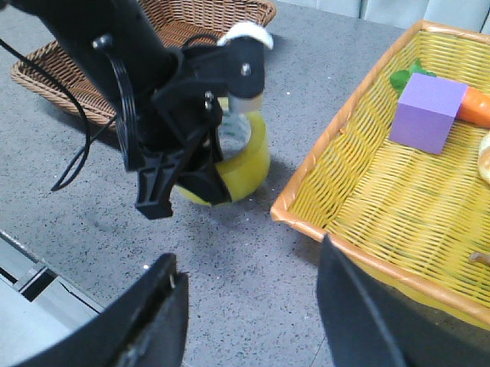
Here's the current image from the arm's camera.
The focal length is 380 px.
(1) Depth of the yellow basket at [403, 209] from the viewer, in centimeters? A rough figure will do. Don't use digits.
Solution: Thirty-nine centimetres
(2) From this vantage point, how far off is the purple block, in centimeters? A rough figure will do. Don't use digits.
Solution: Forty-one centimetres
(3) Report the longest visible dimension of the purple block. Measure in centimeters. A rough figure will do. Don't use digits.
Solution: Eight centimetres
